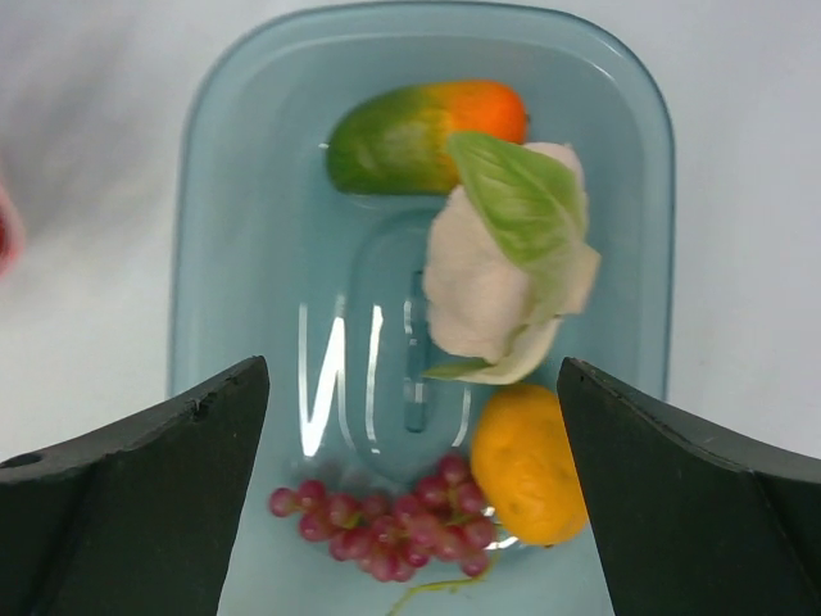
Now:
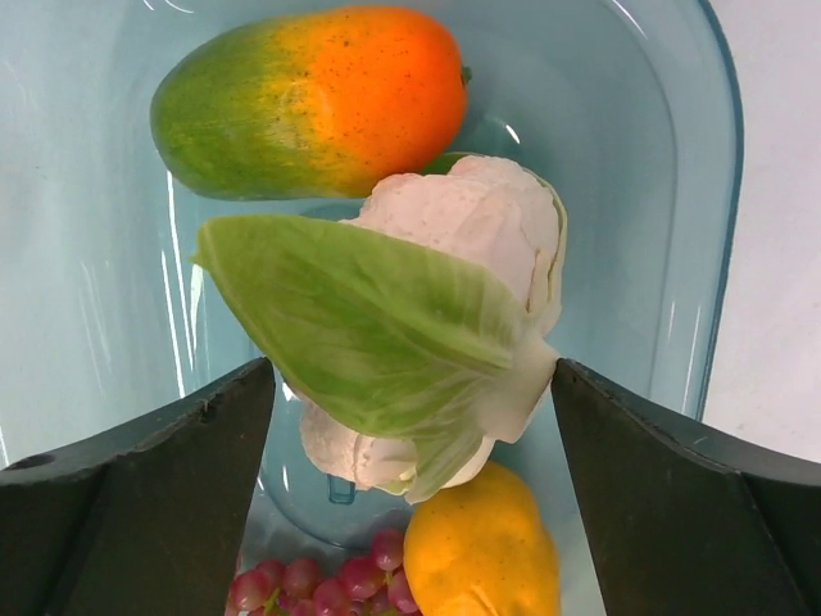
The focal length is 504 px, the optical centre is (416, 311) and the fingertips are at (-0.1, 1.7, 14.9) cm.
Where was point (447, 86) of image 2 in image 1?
[519, 121]
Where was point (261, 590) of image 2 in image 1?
[348, 507]
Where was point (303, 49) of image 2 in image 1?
[443, 96]
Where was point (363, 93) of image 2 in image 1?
[477, 119]
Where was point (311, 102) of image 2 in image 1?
[448, 123]
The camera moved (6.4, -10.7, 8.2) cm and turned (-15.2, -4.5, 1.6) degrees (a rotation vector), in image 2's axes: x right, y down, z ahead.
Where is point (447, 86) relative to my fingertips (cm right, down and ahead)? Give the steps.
In image 1: (519, 121)
Lens distortion: small
With the camera's turn undone = (519, 121) rotated by (15.2, 4.5, -1.6) degrees = (573, -64)
Shift in y = -64 − 86 = -150 px
Pixels from centre = -64 − 311 = -375 px
Depth = (focal length × move down − pixels from centre × move ahead) ÷ shift = (504 × (-10.7) − (-375) × 8.2) ÷ (-150) = (-5392.8 − (-3075)) ÷ (-150) = -2317.8 ÷ (-150) = 15.5 cm
Right of the camera = (x − centre x) × depth ÷ focal length = (447 − 416) × 15.5 ÷ 504 = 1.0 cm
Down from the camera = (y − centre y) × depth ÷ focal length = (86 − 311) × 15.5 ÷ 504 = -6.9 cm
Offset = (right, down, depth) − fingertips = (1.0, -6.9, 15.5) − (-0.1, 1.7, 14.9) = (1.1, -8.6, 0.6) cm
Is that point where the fingertips would close? no
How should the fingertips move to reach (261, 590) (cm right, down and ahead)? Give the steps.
In image 1: (348, 507)
Lens distortion: small
With the camera's turn undone = (348, 507) rotated by (15.2, 4.5, -1.6) degrees = (394, 365)
Shift in y = 365 − 590 = -225 px
Pixels from centre = 365 − 311 = 54 px
Depth = (focal length × move down − pixels from centre × move ahead) ÷ shift = (504 × (-10.7) − 54 × 8.2) ÷ (-225) = (-5392.8 − 442.8) ÷ (-225) = -5835.6 ÷ (-225) = 25.9 cm
Right of the camera ≈ -8.1 cm
Down from the camera ≈ 14.6 cm
Offset = (right, down, depth) − fingertips = (-8.1, 14.6, 25.9) − (-0.1, 1.7, 14.9) = (-8.0, 12.9, 11.0) cm
Is that point where the fingertips would close? no
